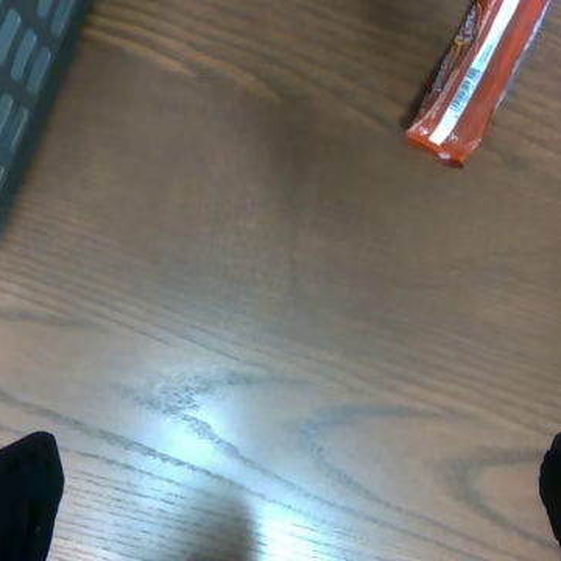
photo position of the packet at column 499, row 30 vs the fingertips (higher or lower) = higher
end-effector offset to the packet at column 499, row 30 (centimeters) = right by 12.9, up by 7.5 and forward by 29.1
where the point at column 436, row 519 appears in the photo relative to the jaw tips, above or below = below
